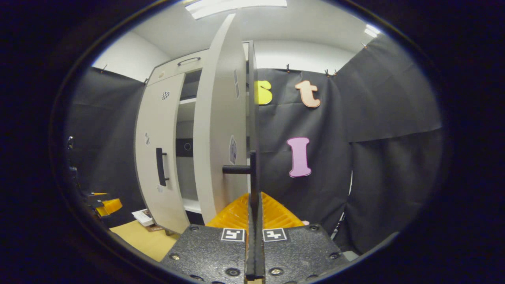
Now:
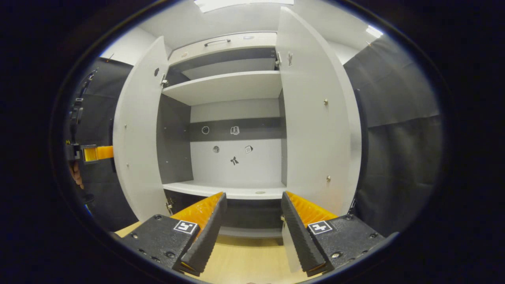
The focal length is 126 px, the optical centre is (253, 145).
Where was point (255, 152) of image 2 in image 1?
hidden
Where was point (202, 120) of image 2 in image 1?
[184, 136]
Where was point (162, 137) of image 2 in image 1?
hidden
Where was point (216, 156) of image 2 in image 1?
hidden
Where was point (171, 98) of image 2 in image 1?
hidden
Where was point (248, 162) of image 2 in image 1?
hidden
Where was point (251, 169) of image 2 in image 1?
hidden
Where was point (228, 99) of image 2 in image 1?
hidden
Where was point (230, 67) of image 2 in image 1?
hidden
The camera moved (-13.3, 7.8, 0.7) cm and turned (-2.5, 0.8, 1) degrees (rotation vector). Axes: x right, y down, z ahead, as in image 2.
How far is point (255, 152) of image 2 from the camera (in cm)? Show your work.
Match in image 1: hidden, so can't triangulate
Depth by eye ≈ 60.9 cm
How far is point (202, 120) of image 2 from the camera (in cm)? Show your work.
Match in image 1: (184, 136)
Lens distortion: too large to triangulate
Depth by eye ≈ 63.2 cm
